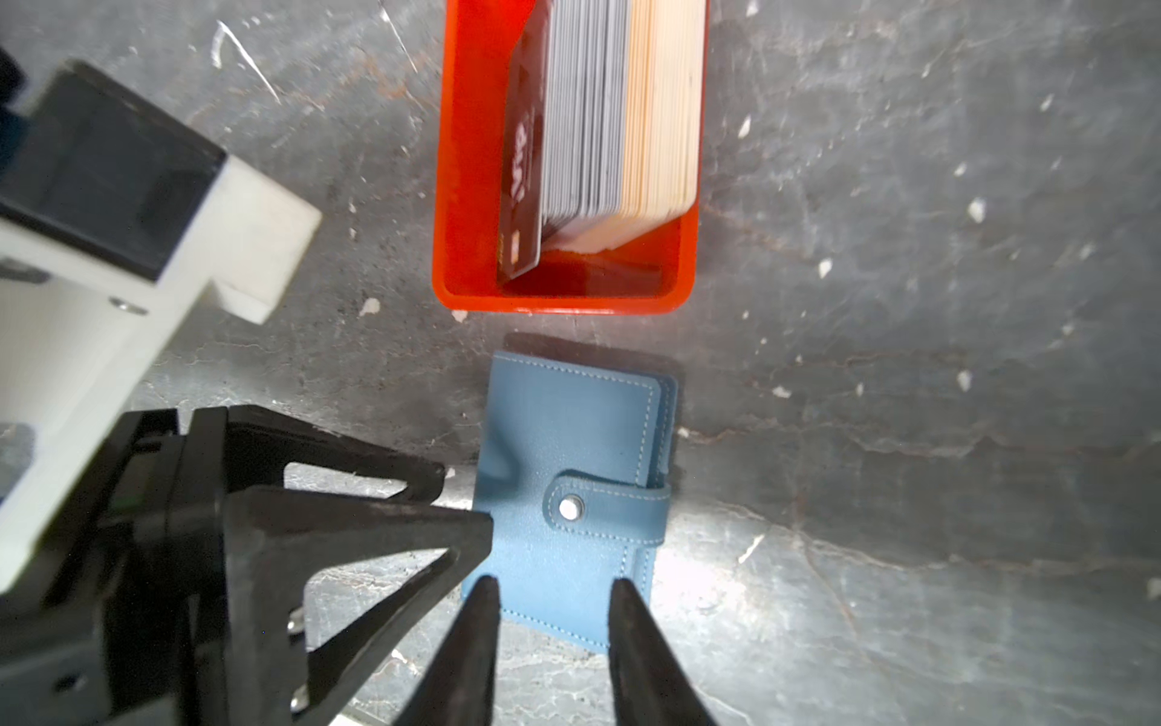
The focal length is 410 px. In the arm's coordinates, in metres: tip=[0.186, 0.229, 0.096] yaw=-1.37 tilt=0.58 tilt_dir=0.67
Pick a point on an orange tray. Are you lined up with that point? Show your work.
Orange tray: pixel (566, 304)
Where the gripper would land: (599, 510)
Offset right in the picture ≈ -0.008 m
Offset up in the picture ≈ 0.072 m
Picture right, in the arm's axes = (cos(yaw), sin(yaw)) = (cos(-1.37), sin(-1.37)) = (0.199, -0.980)
Picture up, in the arm's axes = (-sin(yaw), cos(yaw)) = (0.980, 0.199)
Move = offset right × picture right + offset up × picture up = -0.008 × (0.199, -0.980) + 0.072 × (0.980, 0.199) = (0.069, 0.022) m
Target = tip + move = (0.186, 0.229) + (0.069, 0.022) = (0.255, 0.251) m
Length of the move = √(0.069² + 0.022²) = 0.072 m
Lined up (within 0.02 m)? 0.072 ≥ 0.02, so no
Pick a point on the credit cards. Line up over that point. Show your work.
Credit cards: pixel (618, 114)
Where the gripper would land: (599, 510)
Offset right in the picture ≈ 0.012 m
Offset up in the picture ≈ 0.130 m
Picture right, in the arm's axes = (cos(yaw), sin(yaw)) = (cos(-1.37), sin(-1.37)) = (0.199, -0.980)
Picture up, in the arm's axes = (-sin(yaw), cos(yaw)) = (0.980, 0.199)
Move = offset right × picture right + offset up × picture up = 0.012 × (0.199, -0.980) + 0.130 × (0.980, 0.199) = (0.130, 0.014) m
Target = tip + move = (0.186, 0.229) + (0.130, 0.014) = (0.316, 0.243) m
Length of the move = √(0.130² + 0.014²) = 0.131 m
Lined up already (within 0.02 m)? 0.131 ≥ 0.02, so no
